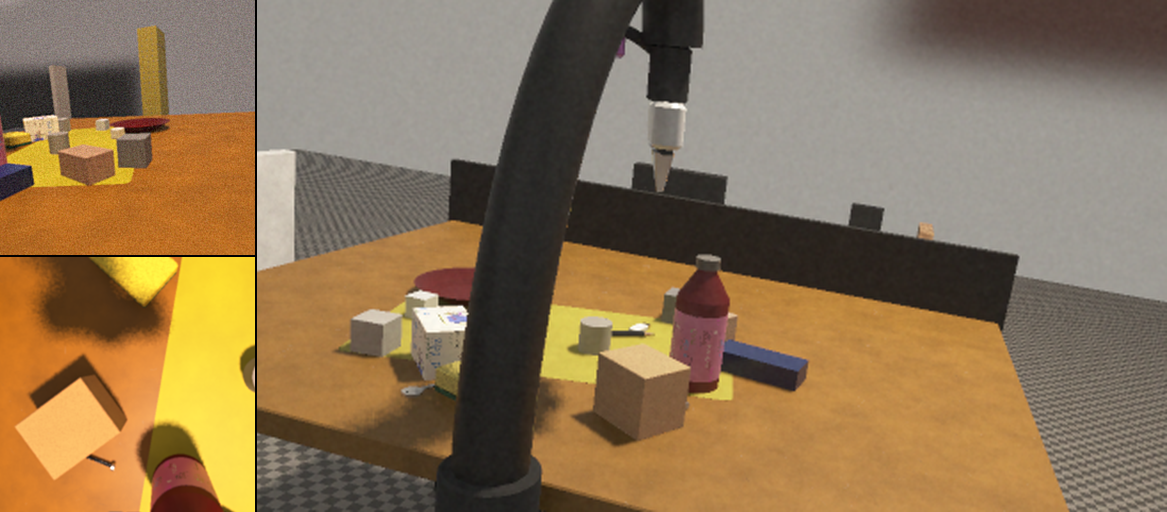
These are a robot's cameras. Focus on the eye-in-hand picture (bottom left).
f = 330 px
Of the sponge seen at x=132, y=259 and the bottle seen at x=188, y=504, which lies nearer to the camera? The bottle
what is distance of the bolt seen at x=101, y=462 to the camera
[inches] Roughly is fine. About 15 inches
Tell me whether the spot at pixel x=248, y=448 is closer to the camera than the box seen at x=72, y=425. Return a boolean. False
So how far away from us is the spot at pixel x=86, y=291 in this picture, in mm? About 384 millimetres
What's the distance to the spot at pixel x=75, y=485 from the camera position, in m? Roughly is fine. About 0.40 metres
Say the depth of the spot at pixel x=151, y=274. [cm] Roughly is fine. About 35 centimetres
